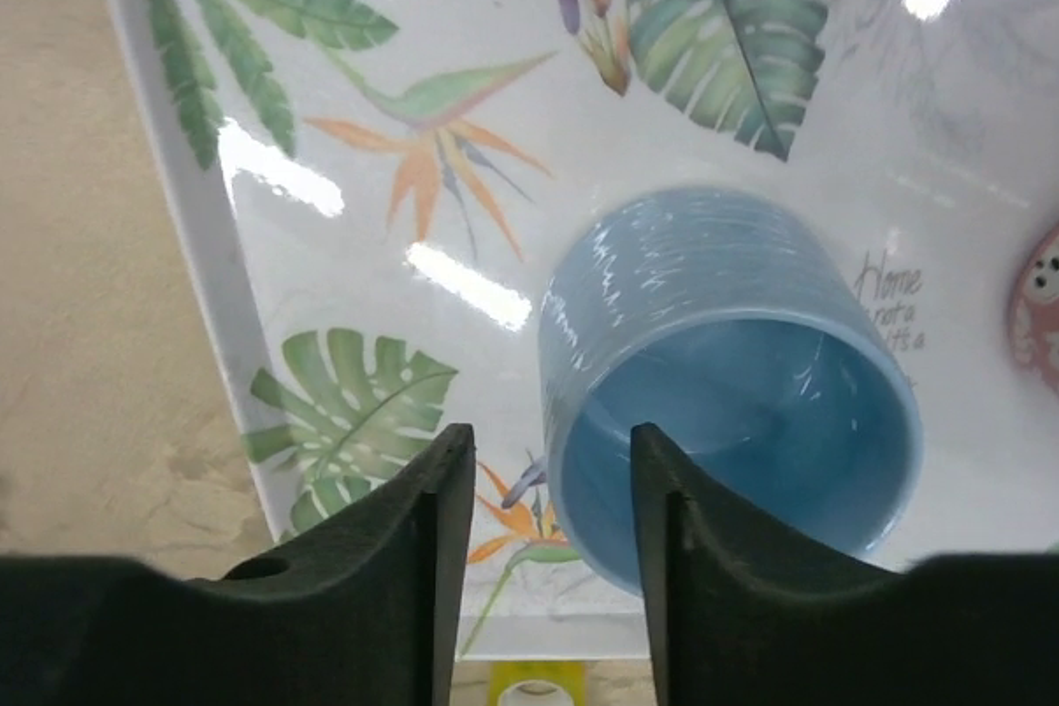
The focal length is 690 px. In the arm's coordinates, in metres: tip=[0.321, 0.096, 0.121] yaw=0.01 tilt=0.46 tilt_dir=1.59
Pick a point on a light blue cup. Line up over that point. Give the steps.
Light blue cup: at (719, 360)
Where the gripper would land: (555, 315)
Gap right in the image ~ 0.057 m
Gap up in the image ~ -0.025 m
Image right, in the arm's axes = (cos(yaw), sin(yaw)) = (cos(0.01), sin(0.01)) = (1.000, 0.010)
Image up, in the arm's axes = (-sin(yaw), cos(yaw)) = (-0.010, 1.000)
Move = gap right * image right + gap up * image up = 0.057 * (1.000, 0.010) + (-0.025) * (-0.010, 1.000) = (0.057, -0.024) m
Goal = tip + move = (0.321, 0.096) + (0.057, -0.024) = (0.378, 0.072) m
Length of the move = sqrt(0.057**2 + (-0.024)**2) = 0.062 m
Lined up before moving (within 0.02 m)? 0.062 >= 0.02, so no
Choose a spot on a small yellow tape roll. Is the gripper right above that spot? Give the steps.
Small yellow tape roll: at (536, 696)
Where the gripper would land: (555, 315)
Gap right in the image ~ -0.011 m
Gap up in the image ~ -0.217 m
Image right, in the arm's axes = (cos(yaw), sin(yaw)) = (cos(0.01), sin(0.01)) = (1.000, 0.010)
Image up, in the arm's axes = (-sin(yaw), cos(yaw)) = (-0.010, 1.000)
Move = gap right * image right + gap up * image up = -0.011 * (1.000, 0.010) + (-0.217) * (-0.010, 1.000) = (-0.009, -0.217) m
Goal = tip + move = (0.321, 0.096) + (-0.009, -0.217) = (0.312, -0.121) m
Length of the move = sqrt((-0.009)**2 + (-0.217)**2) = 0.217 m
Lined up (within 0.02 m)? 0.217 >= 0.02, so no
